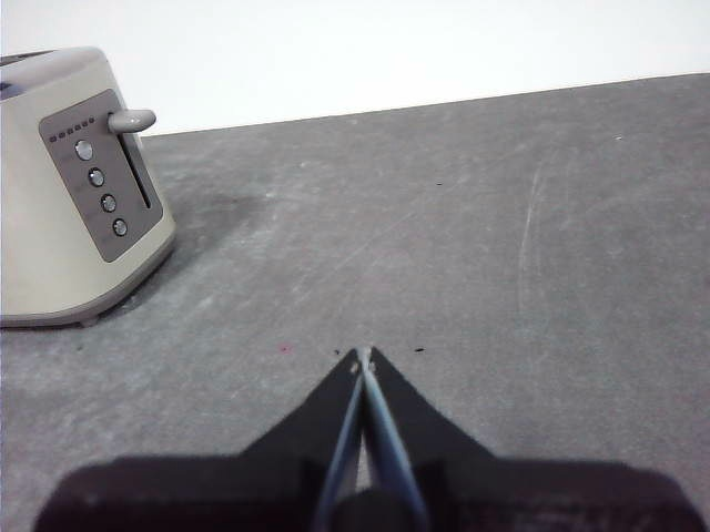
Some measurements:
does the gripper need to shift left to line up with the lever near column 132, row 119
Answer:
yes
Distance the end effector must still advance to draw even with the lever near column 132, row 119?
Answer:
It's 276 mm.
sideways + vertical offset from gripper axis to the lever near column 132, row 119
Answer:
It's 168 mm to the left and 38 mm up.
